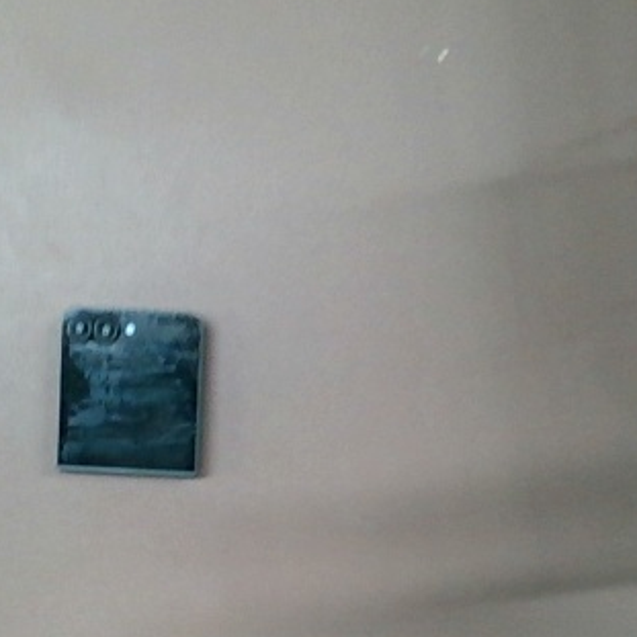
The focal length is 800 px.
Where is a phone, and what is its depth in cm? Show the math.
Position in the image: (134, 363)
Endpoints: (128, 472), (134, 311)
Apparent span = √((134 - 128)² + (472 - 311)²) = 161 px
Physical span ≈ 8.2 cm
Depth = focal length · physical span / apparent span = 800 · 8.2 / 161 = 40.7 cm
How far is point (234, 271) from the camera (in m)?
0.405
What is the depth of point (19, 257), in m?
0.406
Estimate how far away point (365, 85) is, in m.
0.394
